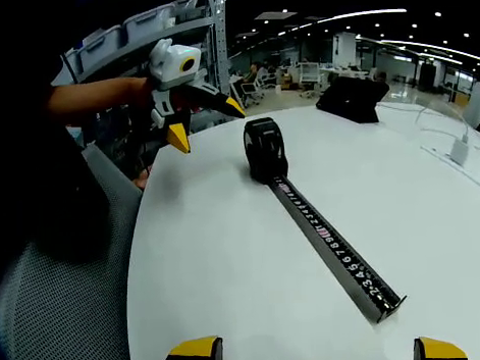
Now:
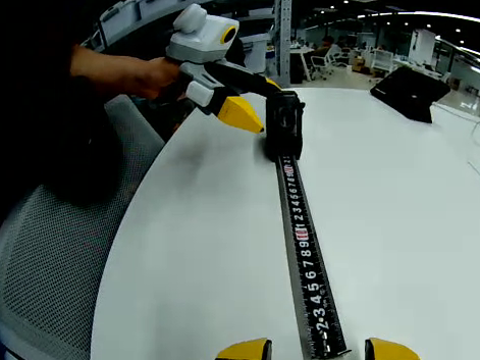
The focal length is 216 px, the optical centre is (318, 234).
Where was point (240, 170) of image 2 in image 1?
[235, 197]
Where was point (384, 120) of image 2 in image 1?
[339, 129]
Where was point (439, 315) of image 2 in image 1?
[445, 263]
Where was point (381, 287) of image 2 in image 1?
[396, 255]
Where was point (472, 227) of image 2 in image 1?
[442, 196]
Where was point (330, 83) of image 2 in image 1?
[264, 106]
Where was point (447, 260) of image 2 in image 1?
[433, 224]
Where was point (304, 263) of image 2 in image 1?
[335, 252]
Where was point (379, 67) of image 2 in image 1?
[307, 80]
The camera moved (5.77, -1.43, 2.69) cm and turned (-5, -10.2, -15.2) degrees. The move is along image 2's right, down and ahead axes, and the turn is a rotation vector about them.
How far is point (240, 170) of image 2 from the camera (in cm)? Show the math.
Same point in image 1: (235, 197)
Lens distortion: too large to triangulate
Depth by eye ≈ 25.6 cm
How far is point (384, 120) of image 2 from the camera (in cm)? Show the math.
Same point in image 1: (339, 129)
Lens distortion: too large to triangulate
Depth by eye ≈ 40.0 cm
